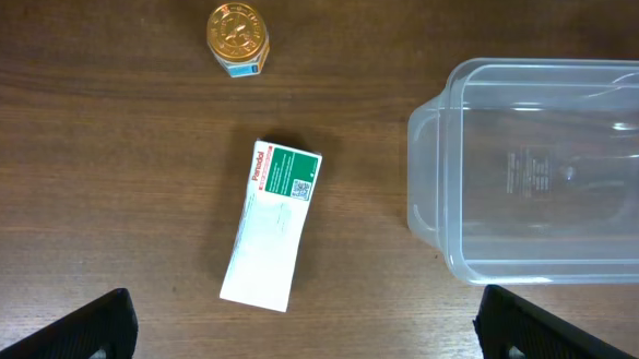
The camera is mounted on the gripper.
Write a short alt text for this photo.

Overhead view of a medicine box, a small jar and a clear plastic tub on a brown wooden surface, with black gripper tips in view.

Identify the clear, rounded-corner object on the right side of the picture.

It is an empty transparent plastic container.

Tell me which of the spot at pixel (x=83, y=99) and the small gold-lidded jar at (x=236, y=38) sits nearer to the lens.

Going with the small gold-lidded jar at (x=236, y=38).

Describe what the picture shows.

A small jar with a gold lid, a white Panadol box with a green panel and a clear plastic container sit on a dark brown wooden surface, with two black gripper fingers at the bottom edge.

